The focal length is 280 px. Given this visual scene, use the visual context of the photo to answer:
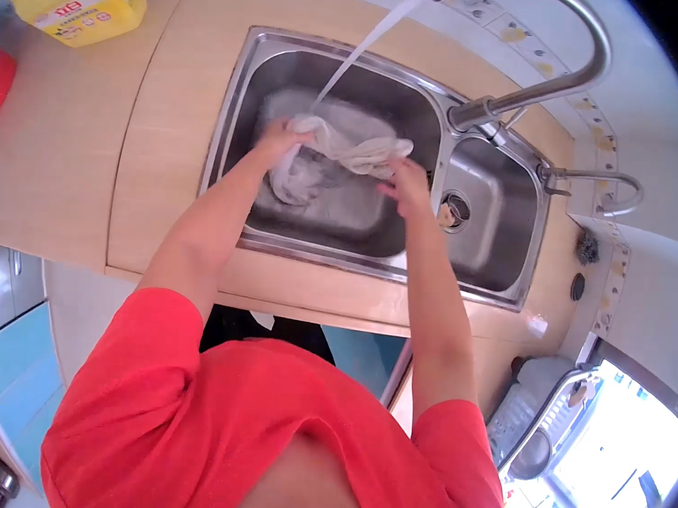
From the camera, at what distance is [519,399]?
1.620 ft

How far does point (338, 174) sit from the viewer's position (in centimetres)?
58.1

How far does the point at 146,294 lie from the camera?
0.632 ft

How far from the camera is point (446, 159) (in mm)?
463

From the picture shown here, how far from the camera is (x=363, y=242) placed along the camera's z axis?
59.9 cm

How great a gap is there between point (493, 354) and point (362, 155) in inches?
22.06

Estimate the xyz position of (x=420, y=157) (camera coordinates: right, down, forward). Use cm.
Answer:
(18.7, -21.8, 58.1)

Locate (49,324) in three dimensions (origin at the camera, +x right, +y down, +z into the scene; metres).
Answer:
(-1.626, 0.367, 0.880)

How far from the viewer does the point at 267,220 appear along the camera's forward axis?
1.824ft

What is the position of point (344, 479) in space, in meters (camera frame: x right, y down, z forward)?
(0.011, 0.165, 0.155)

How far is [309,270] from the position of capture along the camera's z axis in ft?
1.414

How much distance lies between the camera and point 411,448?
0.209 m

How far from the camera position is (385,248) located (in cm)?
60.5
